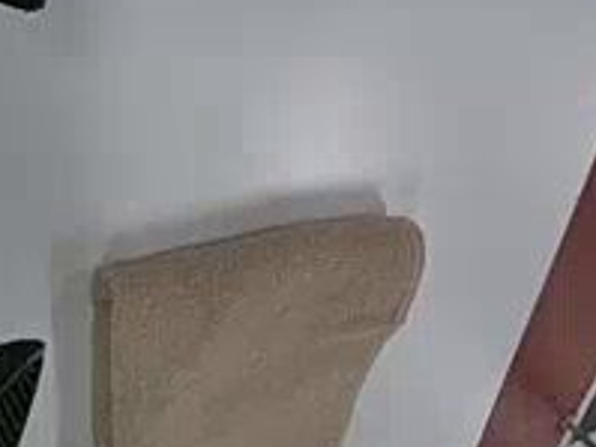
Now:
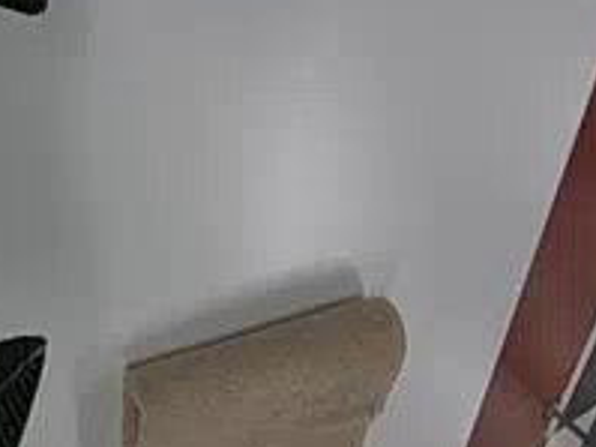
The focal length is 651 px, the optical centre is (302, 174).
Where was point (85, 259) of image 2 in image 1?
[58, 229]
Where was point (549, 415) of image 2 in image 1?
[563, 427]
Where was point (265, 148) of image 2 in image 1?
[262, 119]
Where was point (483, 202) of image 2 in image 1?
[502, 195]
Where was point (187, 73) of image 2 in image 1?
[175, 28]
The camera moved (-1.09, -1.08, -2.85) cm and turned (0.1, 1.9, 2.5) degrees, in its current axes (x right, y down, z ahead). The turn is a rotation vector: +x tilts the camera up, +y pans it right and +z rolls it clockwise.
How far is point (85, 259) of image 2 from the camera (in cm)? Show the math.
Match in image 1: (58, 229)
Lens distortion: small
With the camera's turn undone = (58, 229) rotated by (-0.1, -1.9, -2.5) degrees = (36, 242)
Shift in x = 36 - 85 = -49 px
Pixels from centre = 36 - 302 = -266 px
Depth = (focal length × move right - pixels from centre × move ahead) / shift = (651 × (-1.09) - (-266) × (-2.85)) / (-49) = (-709.59 - 758.1) / (-49) = -1467.69 / (-49) = 30.0 cm
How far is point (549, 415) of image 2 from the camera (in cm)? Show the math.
Match in image 1: (563, 427)
Lens distortion: small
With the camera's turn undone = (563, 427) rotated by (-0.1, -1.9, -2.5) degrees = (549, 414)
Shift in y = 414 - 415 = -1 px, too small to triangulate
Depth ≈ 331.6 cm
